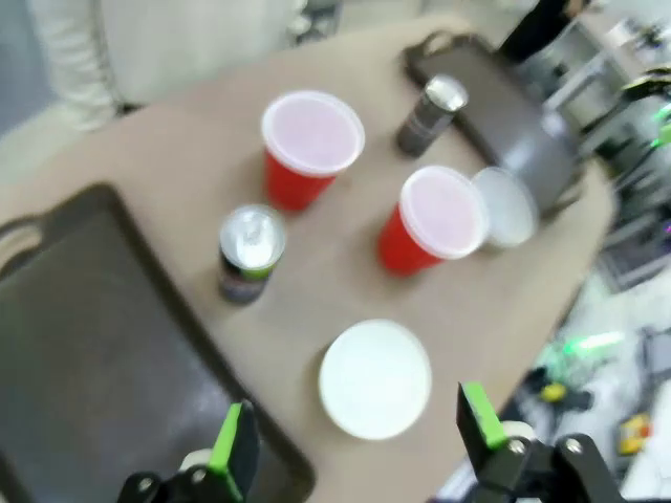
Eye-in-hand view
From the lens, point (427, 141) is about 48.6 cm away.
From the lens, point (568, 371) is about 57.8 cm away.
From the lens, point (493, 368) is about 44.5 cm away.
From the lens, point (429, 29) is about 66.0 cm away.
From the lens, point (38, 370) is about 26.7 cm away.
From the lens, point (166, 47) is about 43.1 cm away.
